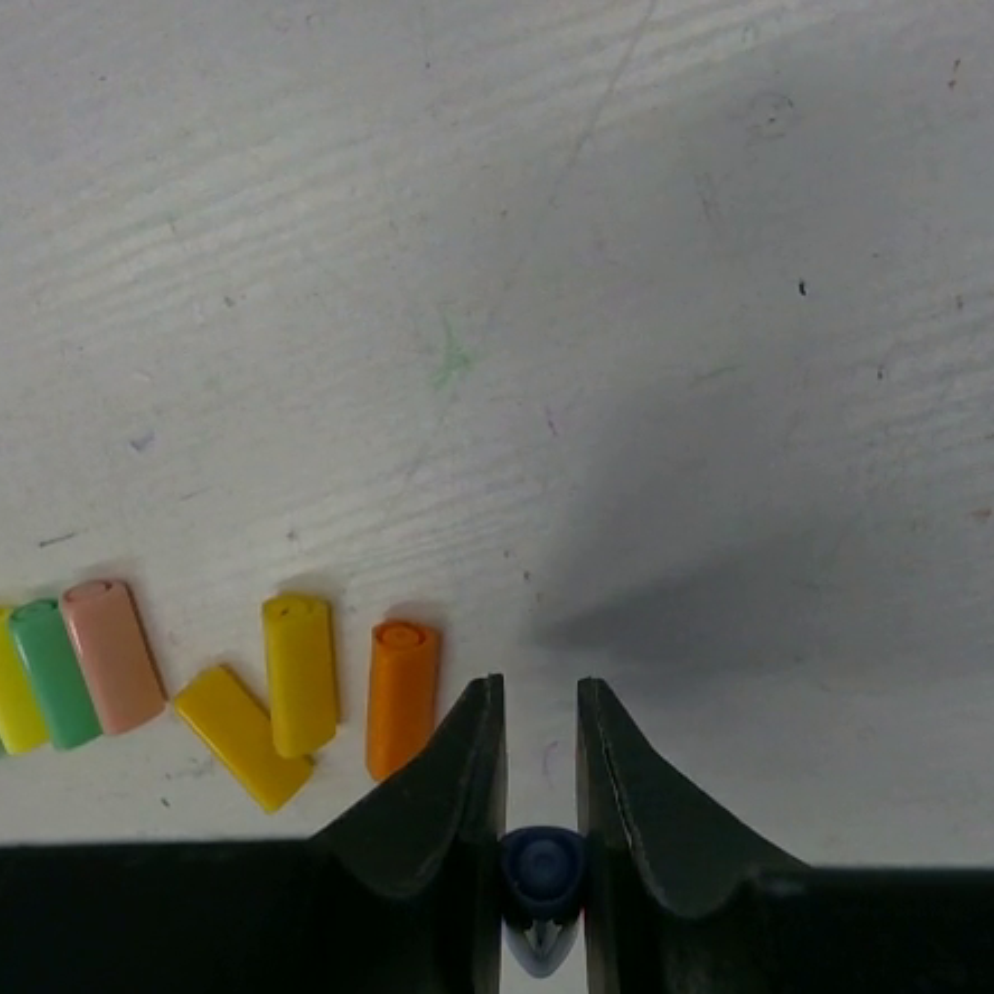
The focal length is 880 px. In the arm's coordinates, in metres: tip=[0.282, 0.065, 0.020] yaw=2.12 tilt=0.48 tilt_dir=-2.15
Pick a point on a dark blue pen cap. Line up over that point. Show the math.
Dark blue pen cap: at (540, 867)
Spot straight below the gripper: (556, 623)
Offset right in the picture ≈ 0.011 m
Offset up in the picture ≈ 0.000 m
Picture right, in the arm's axes = (cos(yaw), sin(yaw)) = (cos(2.12), sin(2.12)) = (-0.522, 0.853)
Picture up, in the arm's axes = (-sin(yaw), cos(yaw)) = (-0.853, -0.522)
Move = offset right × picture right + offset up × picture up = 0.011 × (-0.522, 0.853) + 0.000 × (-0.853, -0.522) = (-0.006, 0.009) m
Goal = tip + move = (0.282, 0.065) + (-0.006, 0.009) = (0.276, 0.074) m
Distance to move = √((-0.006)² + 0.009²) = 0.011 m
Lined up to begin with (within 0.02 m)? 0.011 < 0.02, so yes
